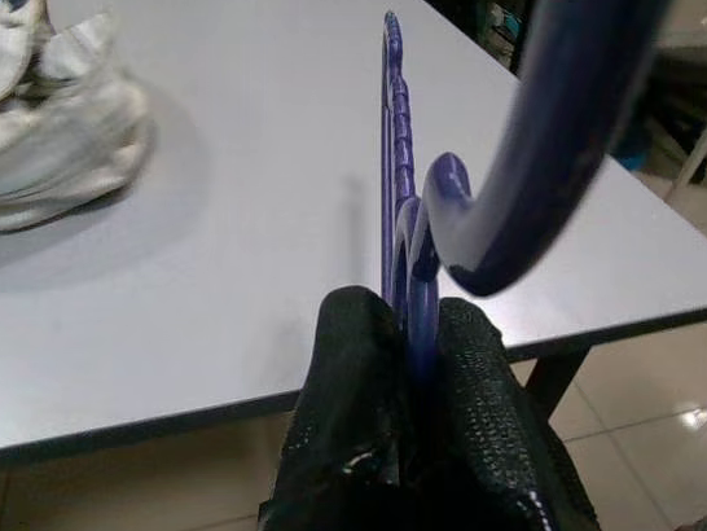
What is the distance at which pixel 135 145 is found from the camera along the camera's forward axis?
0.358m

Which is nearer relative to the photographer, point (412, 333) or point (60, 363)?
point (412, 333)

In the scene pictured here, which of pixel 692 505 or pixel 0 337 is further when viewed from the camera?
pixel 692 505

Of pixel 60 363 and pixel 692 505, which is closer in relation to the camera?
pixel 60 363

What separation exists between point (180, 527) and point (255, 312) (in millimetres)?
712

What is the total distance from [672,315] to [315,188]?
0.240m

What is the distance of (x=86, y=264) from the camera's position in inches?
11.49

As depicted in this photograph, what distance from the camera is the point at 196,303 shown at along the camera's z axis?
0.911 ft

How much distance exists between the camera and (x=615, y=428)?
0.985 metres

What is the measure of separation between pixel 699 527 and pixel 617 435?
0.409 meters

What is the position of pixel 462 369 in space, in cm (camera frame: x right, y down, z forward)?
(1.4, 1.4, 6.8)

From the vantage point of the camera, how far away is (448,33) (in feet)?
2.059

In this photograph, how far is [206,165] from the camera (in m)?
0.376

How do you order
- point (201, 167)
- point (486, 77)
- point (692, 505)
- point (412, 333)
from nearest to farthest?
point (412, 333), point (201, 167), point (486, 77), point (692, 505)

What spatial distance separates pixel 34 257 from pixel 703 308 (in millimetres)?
395

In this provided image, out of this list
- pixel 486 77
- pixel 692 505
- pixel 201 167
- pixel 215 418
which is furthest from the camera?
pixel 692 505

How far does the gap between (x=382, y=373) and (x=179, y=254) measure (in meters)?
0.262

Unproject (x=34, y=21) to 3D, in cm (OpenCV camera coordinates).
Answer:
(-24.2, -18.5, 39.4)

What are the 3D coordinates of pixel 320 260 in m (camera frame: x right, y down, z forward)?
(-0.020, -0.003, 0.309)

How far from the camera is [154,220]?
32.5 cm

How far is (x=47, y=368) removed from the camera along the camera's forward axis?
24.1 cm

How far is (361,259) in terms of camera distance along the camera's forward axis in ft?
1.025

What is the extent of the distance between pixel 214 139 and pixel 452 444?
38.1cm
